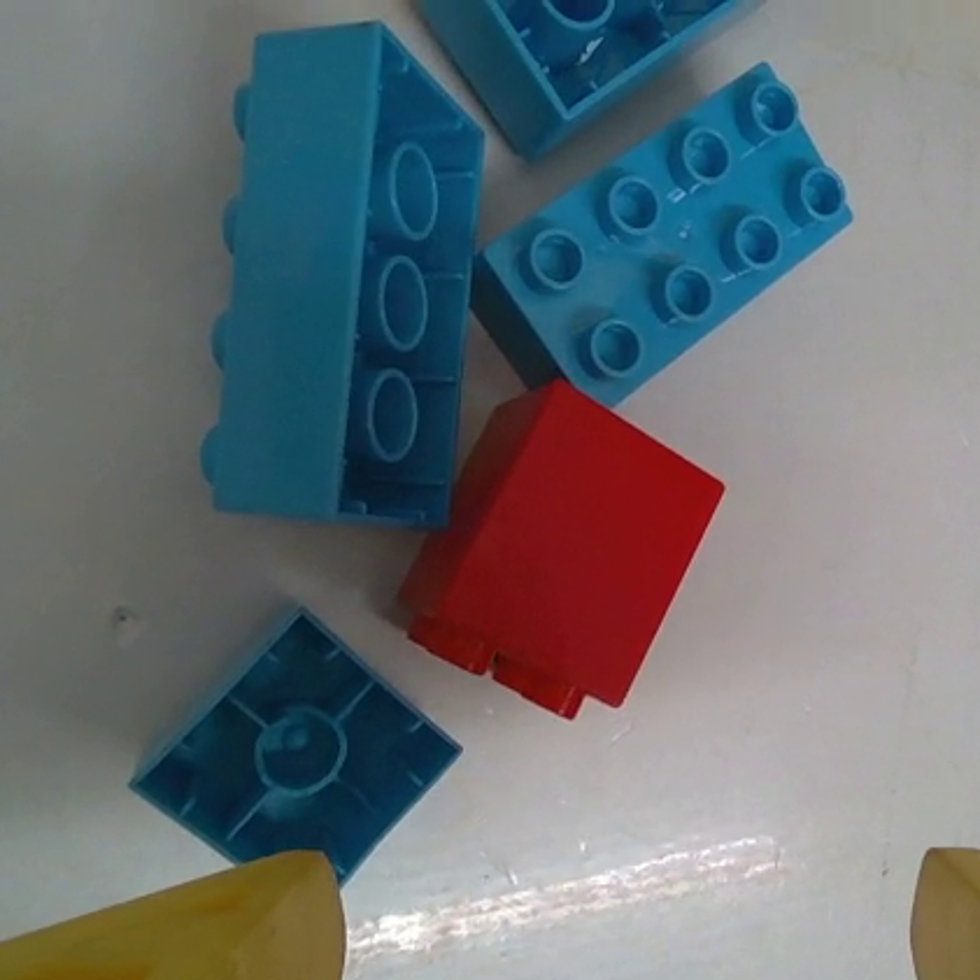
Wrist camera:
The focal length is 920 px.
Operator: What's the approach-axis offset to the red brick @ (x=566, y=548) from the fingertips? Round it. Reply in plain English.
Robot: The gripper's remaining advance to be level with the red brick @ (x=566, y=548) is 5 cm.
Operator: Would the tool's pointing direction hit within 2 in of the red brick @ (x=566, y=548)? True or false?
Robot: True
